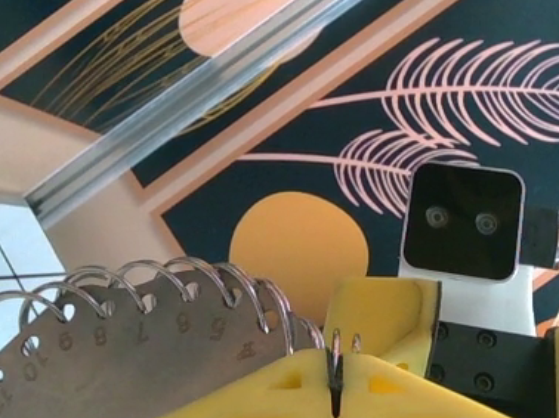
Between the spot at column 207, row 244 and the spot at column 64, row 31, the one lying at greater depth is the spot at column 207, row 244.
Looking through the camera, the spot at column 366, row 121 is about 74.4 centimeters away.
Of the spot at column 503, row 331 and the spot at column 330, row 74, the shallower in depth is the spot at column 503, row 331.
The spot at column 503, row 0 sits 71.6 centimeters from the camera.
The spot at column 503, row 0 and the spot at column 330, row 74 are 24.2 centimeters apart.
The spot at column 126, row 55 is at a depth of 63.3 centimeters.
